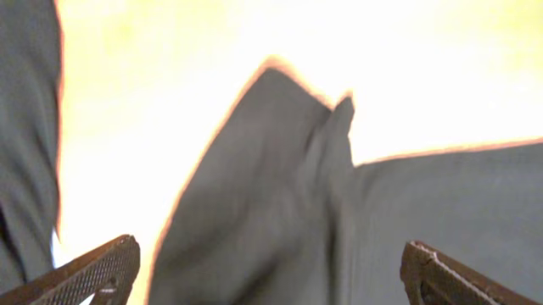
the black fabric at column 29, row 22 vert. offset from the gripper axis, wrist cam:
69 millimeters up
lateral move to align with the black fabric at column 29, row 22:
286 millimeters left
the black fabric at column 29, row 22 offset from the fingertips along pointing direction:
285 millimeters
